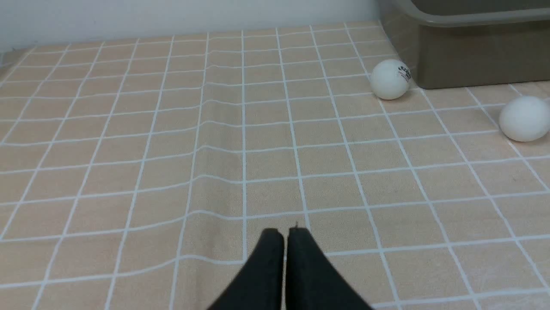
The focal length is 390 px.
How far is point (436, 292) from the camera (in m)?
0.25
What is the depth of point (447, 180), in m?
0.32
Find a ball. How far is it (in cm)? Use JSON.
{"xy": [524, 117], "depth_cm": 32.8}
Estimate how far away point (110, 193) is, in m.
0.32
